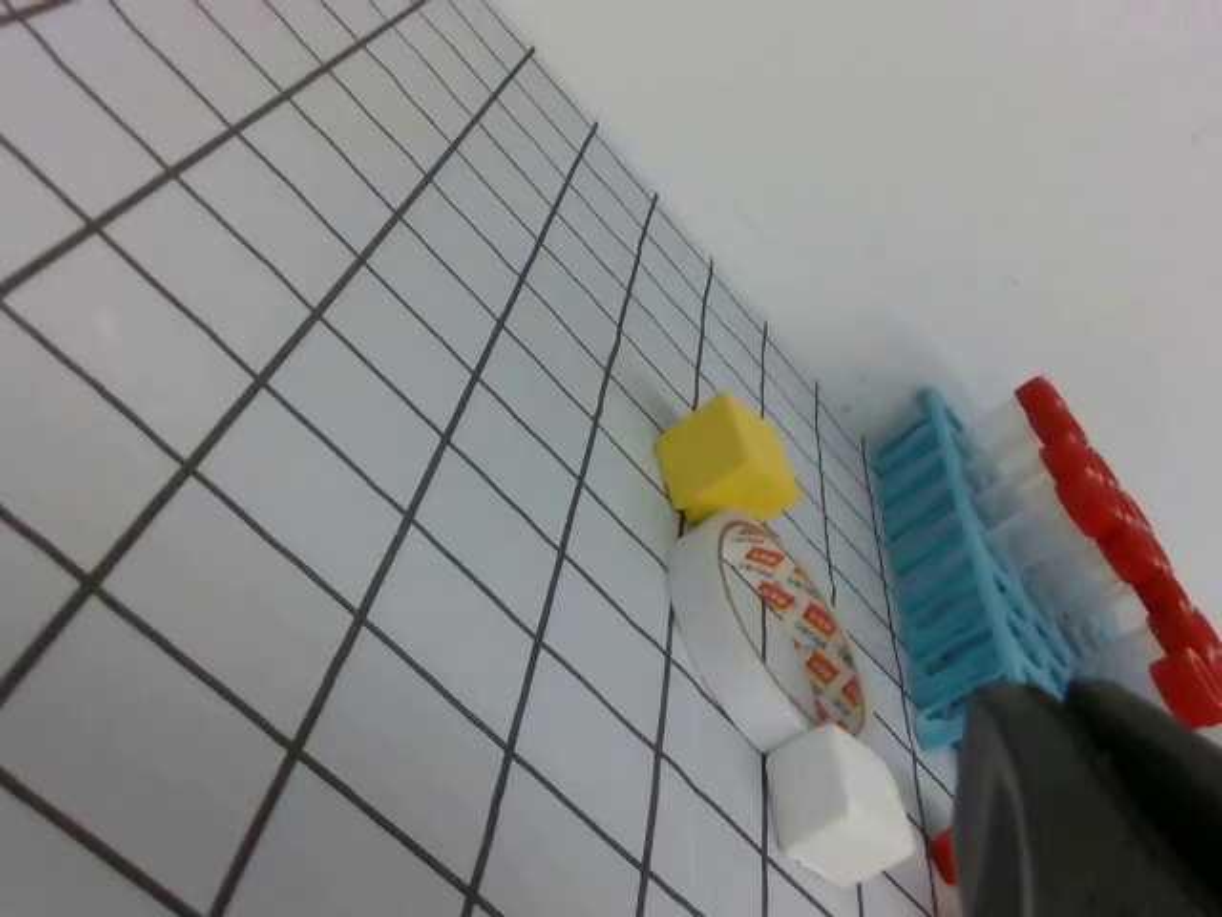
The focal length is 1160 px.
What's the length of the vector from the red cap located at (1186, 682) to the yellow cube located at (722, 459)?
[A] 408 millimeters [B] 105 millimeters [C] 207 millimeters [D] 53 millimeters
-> C
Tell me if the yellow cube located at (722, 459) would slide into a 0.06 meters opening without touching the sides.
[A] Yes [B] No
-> A
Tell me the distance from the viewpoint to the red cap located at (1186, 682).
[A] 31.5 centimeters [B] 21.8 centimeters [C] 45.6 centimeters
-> C
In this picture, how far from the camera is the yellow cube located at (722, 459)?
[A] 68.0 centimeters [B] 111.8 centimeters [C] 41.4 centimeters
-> C
